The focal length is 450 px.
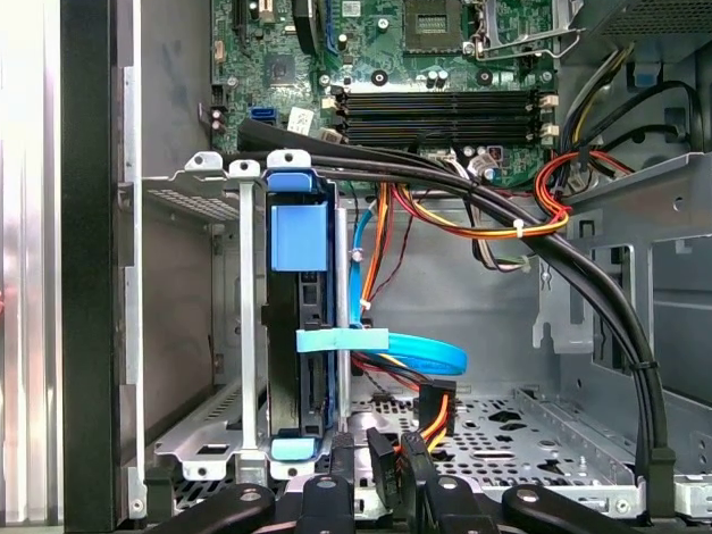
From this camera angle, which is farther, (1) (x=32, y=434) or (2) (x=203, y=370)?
(1) (x=32, y=434)

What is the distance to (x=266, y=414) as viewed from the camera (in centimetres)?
18.3

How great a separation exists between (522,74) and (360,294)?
202 millimetres

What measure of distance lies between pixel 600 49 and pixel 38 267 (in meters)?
0.439

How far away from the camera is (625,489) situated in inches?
6.48

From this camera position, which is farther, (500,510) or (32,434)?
(32,434)

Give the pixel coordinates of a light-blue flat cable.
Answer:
[410, 352]

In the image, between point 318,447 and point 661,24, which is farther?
point 661,24

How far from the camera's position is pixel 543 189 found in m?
0.285

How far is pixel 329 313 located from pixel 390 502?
0.075 meters

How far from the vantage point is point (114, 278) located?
164 mm

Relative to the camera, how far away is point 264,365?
184 mm

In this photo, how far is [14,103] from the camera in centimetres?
33.8

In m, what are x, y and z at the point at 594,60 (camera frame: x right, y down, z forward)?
(0.173, -0.149, 0.324)

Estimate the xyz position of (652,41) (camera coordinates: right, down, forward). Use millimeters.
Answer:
(199, -151, 300)

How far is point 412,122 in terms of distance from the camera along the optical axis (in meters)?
0.315

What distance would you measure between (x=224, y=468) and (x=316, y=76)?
0.861 feet

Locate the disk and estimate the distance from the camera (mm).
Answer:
[294,392], 182 mm

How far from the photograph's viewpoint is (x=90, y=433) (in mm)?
161
